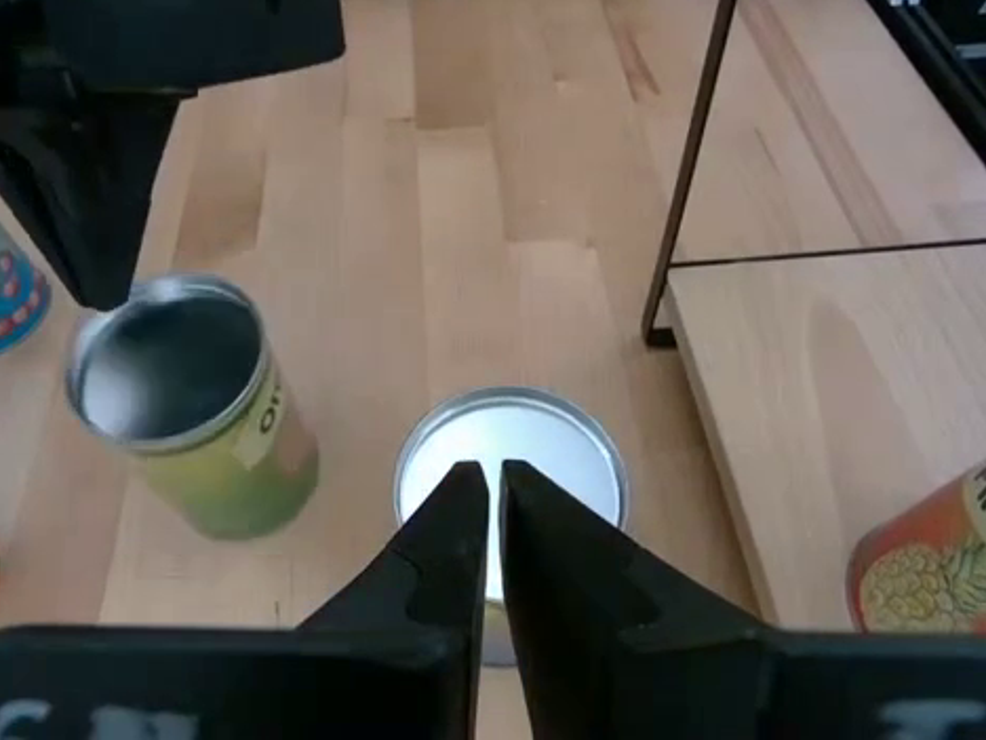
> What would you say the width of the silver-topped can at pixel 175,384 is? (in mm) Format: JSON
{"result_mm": 57}
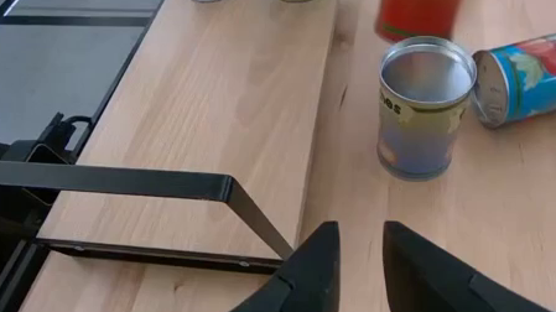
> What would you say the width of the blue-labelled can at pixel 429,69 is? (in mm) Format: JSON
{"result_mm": 61}
